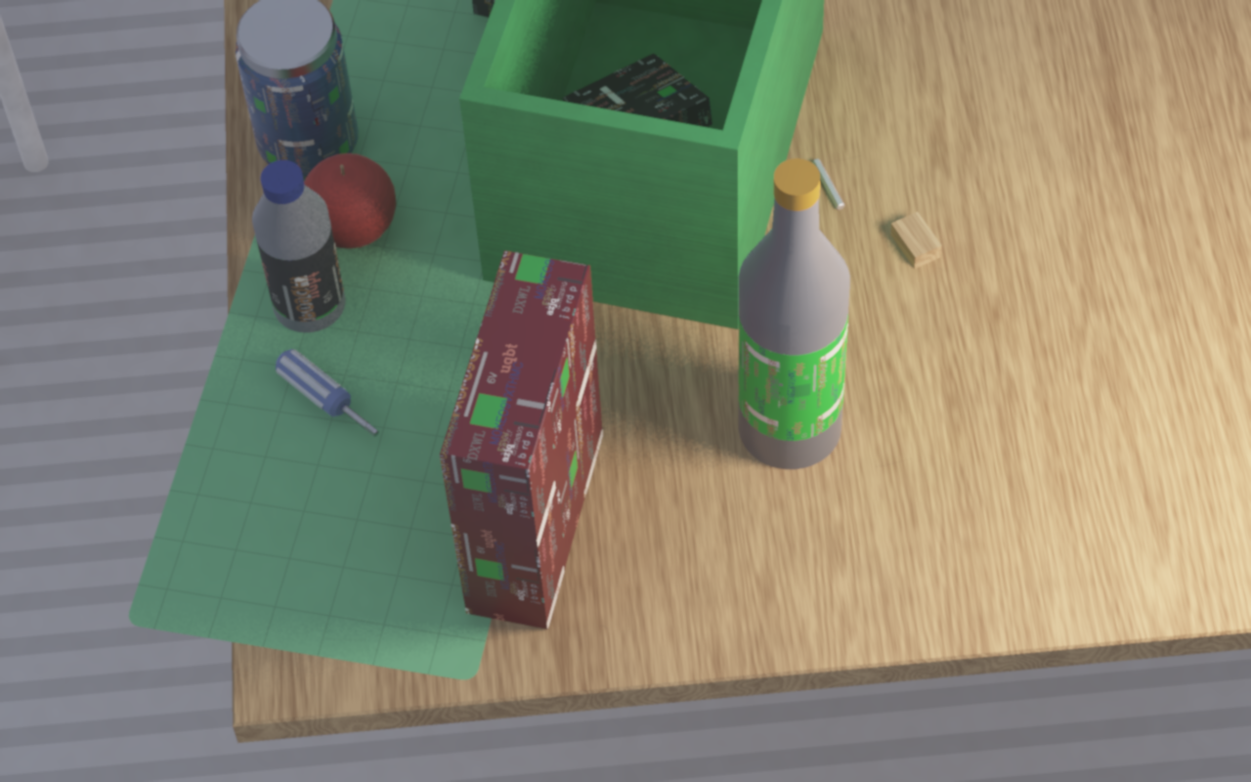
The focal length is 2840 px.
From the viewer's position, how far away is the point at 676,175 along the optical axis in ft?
6.539

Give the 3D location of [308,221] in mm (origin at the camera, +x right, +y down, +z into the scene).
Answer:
(-229, -123, 2050)

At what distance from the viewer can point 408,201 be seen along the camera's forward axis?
7.254 ft

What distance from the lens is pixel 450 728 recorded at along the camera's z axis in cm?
283.0

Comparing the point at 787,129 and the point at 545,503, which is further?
the point at 787,129

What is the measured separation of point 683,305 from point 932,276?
194 mm

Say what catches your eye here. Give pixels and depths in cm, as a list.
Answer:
- screwdriver (318, 387): 209.2 cm
- block (916, 239): 215.6 cm

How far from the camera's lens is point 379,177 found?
2152 mm

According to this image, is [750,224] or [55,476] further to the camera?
[55,476]

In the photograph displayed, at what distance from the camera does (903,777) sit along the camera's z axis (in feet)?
9.136

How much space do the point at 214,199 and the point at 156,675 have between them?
1.974 ft

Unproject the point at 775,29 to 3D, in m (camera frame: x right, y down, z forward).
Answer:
(0.107, -0.257, 2.018)

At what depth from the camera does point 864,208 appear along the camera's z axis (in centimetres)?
219.3

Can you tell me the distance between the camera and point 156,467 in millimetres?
3009

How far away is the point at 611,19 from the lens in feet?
7.551

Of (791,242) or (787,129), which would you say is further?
(787,129)

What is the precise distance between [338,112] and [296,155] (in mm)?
50

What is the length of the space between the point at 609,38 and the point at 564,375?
0.490m
